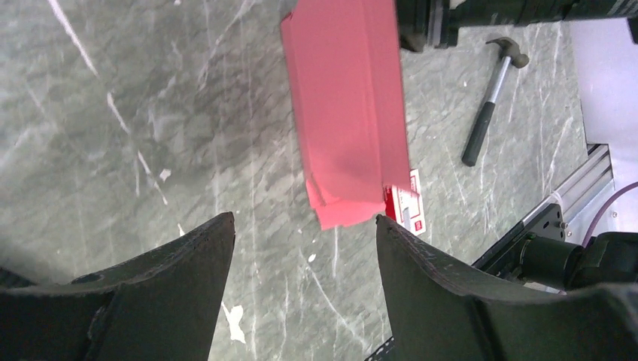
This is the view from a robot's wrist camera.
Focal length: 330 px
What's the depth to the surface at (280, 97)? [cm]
27.0

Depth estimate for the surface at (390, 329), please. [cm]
35.0

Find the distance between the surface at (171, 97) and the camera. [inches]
9.1

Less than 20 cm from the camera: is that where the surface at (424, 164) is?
No

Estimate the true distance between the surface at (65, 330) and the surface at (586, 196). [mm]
696

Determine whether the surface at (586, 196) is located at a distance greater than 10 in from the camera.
Yes

